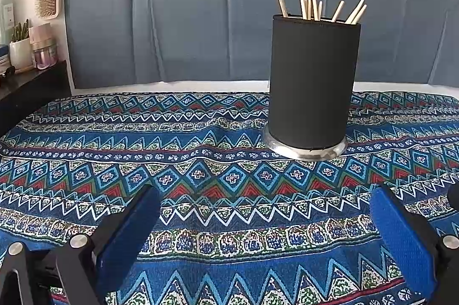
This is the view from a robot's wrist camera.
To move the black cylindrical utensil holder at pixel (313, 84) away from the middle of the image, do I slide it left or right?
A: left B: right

B

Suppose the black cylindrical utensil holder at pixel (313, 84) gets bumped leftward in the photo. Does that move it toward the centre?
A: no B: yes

B

